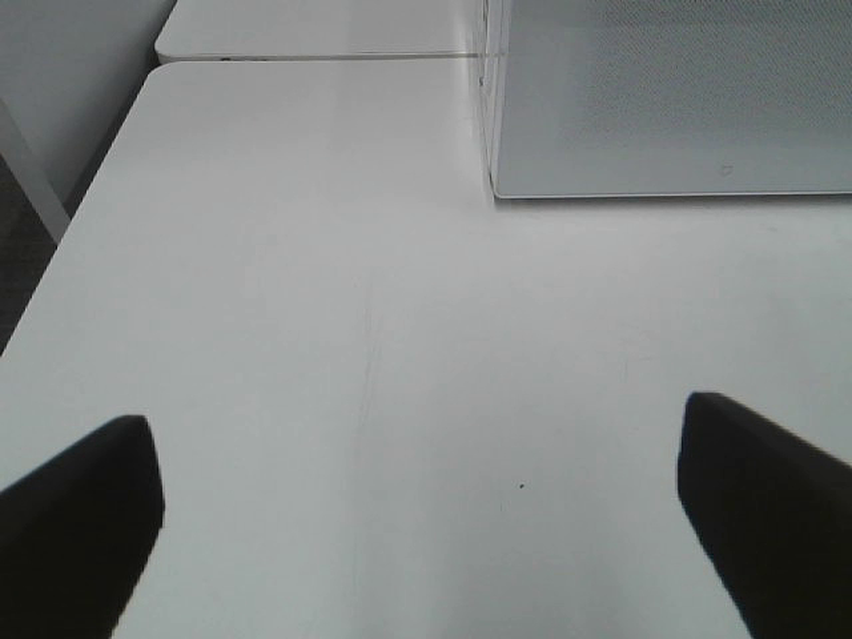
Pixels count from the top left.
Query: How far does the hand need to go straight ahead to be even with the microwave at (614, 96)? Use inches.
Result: 14.8 inches
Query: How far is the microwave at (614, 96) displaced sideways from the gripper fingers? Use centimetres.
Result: 13.9 centimetres right
